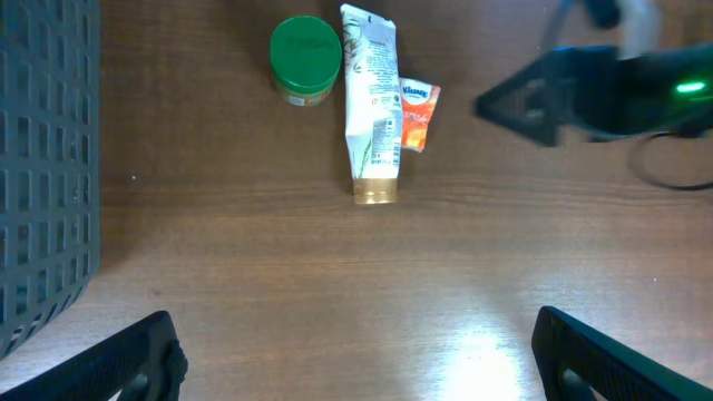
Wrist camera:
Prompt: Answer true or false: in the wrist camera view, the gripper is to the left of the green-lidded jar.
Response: false

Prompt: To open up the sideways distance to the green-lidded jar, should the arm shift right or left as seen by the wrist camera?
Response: right

